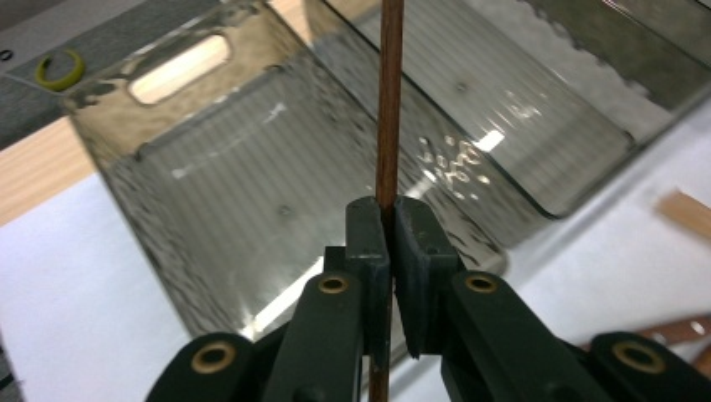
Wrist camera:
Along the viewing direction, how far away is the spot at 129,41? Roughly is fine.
The camera is 127 cm from the spot at 129,41.
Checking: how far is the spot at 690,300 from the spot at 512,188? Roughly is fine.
About 17 cm apart.
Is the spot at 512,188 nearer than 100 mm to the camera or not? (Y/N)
N
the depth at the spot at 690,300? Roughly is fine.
It's 25 cm away.
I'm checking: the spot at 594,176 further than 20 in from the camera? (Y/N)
N
